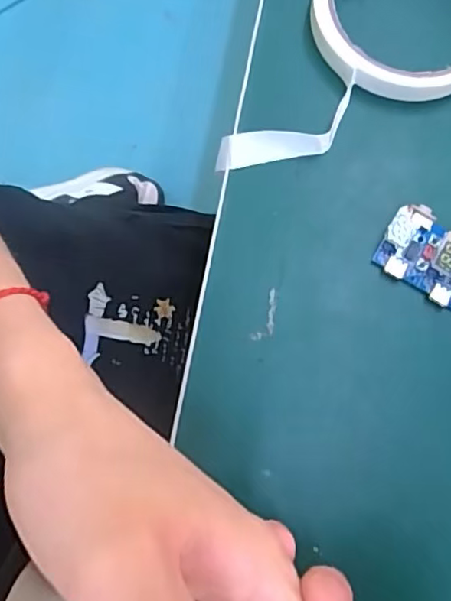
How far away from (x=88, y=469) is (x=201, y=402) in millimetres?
73

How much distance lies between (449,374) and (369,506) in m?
0.061

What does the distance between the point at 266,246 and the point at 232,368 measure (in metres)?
0.052

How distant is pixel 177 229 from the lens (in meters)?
0.498

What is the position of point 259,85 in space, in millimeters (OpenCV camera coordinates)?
(18, -111, 284)

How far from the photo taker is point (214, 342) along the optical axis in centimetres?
24.8

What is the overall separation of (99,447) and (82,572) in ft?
0.112

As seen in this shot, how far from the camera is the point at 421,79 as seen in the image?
244 mm

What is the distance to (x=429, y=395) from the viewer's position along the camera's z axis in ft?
0.803

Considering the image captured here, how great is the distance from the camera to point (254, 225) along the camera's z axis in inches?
9.92

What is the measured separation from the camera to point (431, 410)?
24.4cm

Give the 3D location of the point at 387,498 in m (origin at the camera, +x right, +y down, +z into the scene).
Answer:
(0.064, 0.074, 0.239)

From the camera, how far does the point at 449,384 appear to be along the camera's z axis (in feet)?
0.804

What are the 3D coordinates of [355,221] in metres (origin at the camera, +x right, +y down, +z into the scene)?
(0.058, -0.036, 0.251)

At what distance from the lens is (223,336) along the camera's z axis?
0.813ft

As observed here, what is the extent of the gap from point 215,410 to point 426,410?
0.280ft

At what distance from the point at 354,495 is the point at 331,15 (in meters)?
0.204

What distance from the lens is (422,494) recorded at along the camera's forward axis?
0.239 meters
